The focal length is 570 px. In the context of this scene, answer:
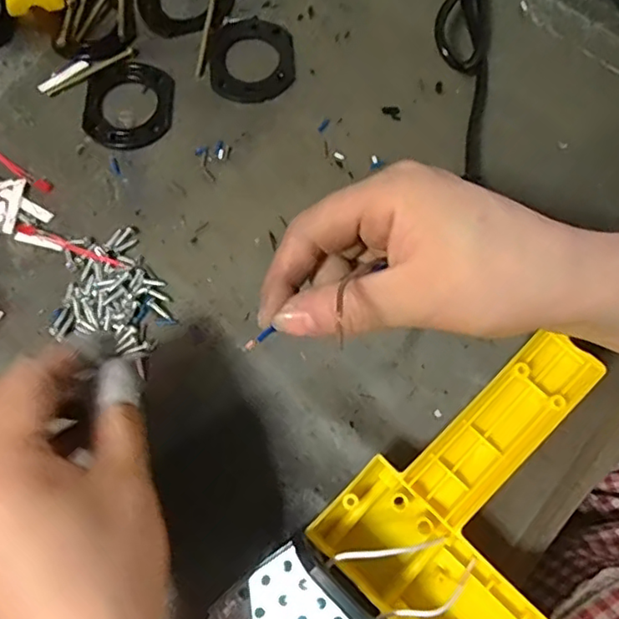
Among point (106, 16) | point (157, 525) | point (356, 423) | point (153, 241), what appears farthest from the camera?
point (106, 16)

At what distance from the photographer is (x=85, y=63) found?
353 mm

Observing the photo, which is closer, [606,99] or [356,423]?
[356,423]

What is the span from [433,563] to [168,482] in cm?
13.2

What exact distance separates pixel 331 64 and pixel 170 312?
0.598 ft

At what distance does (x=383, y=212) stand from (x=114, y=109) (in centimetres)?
21.7

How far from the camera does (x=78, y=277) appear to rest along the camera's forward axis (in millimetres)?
312

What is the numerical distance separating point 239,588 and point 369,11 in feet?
1.12

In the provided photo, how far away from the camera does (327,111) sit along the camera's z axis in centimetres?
34.4

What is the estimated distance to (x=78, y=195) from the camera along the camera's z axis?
0.33 meters

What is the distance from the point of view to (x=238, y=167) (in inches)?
13.15

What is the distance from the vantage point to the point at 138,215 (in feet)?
1.06

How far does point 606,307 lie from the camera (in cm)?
20.3

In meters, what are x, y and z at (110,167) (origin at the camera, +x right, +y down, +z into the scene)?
(-0.115, -0.082, 0.334)

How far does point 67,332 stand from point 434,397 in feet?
0.63

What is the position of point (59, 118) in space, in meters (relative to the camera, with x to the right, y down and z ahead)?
(-0.147, -0.113, 0.342)

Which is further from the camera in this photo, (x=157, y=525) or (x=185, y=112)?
(x=185, y=112)

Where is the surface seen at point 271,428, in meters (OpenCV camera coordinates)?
(-0.019, 0.059, 0.287)

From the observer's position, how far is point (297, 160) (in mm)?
335

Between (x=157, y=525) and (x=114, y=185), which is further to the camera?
(x=114, y=185)

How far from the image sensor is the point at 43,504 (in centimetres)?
17.8

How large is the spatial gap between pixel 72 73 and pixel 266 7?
0.13 m

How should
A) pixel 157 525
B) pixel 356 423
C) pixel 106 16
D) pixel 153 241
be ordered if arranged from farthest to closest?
pixel 106 16, pixel 153 241, pixel 356 423, pixel 157 525
